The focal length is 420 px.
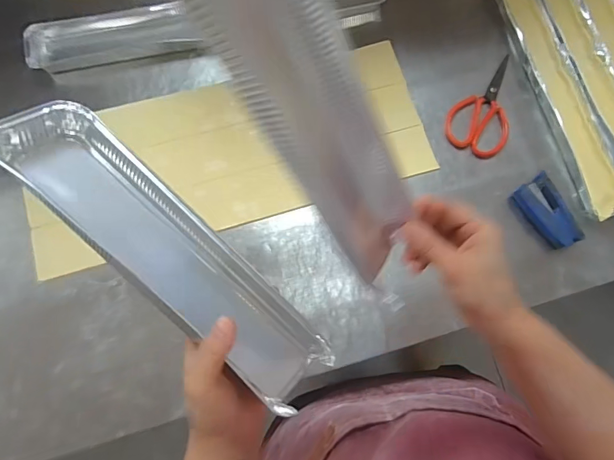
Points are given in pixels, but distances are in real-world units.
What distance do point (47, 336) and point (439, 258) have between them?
0.565 metres

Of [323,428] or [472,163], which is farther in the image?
[472,163]

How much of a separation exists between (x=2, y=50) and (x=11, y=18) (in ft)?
0.218

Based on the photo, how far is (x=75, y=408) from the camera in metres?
0.614

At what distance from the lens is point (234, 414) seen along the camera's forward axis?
32.5cm

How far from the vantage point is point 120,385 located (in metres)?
0.627

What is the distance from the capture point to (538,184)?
0.594 metres

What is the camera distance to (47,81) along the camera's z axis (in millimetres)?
749

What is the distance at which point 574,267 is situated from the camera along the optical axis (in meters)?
0.581

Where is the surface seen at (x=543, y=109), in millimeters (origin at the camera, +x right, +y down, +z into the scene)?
(392, -198, 635)

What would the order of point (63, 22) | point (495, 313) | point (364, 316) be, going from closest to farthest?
point (495, 313) → point (364, 316) → point (63, 22)

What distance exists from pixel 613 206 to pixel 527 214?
0.136 metres

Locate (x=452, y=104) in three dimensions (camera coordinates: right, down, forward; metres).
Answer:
(0.248, -0.209, 0.669)

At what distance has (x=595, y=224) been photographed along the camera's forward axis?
23.38 inches

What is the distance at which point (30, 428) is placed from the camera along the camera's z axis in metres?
0.606

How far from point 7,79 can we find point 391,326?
2.422ft

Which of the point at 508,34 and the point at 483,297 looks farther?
the point at 508,34

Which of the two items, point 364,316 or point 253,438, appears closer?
point 253,438

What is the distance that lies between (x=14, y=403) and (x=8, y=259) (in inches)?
7.82

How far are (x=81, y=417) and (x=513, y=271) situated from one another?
2.090 ft

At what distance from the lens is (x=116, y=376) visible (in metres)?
0.630

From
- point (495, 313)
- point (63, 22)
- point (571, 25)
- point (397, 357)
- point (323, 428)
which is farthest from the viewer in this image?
point (397, 357)

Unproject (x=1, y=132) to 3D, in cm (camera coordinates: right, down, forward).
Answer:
(-21.5, -7.0, 34.8)
